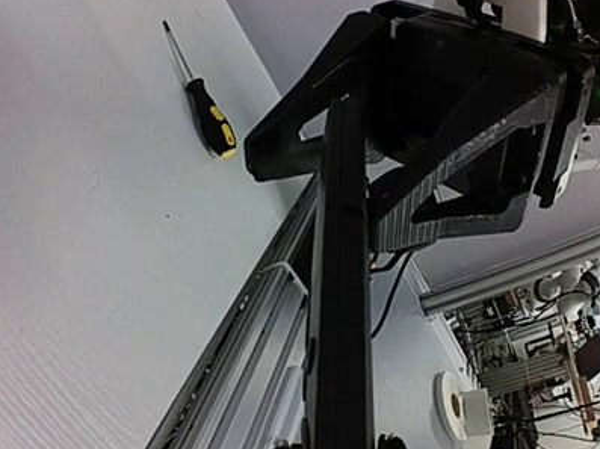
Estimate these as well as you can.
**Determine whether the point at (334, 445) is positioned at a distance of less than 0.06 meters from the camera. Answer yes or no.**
no

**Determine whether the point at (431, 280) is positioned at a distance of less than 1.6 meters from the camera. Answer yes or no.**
yes

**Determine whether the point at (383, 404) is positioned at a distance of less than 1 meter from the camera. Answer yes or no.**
yes

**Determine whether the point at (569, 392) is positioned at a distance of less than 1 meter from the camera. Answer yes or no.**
no

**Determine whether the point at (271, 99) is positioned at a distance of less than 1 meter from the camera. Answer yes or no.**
yes

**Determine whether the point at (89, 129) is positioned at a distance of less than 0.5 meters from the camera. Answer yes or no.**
yes

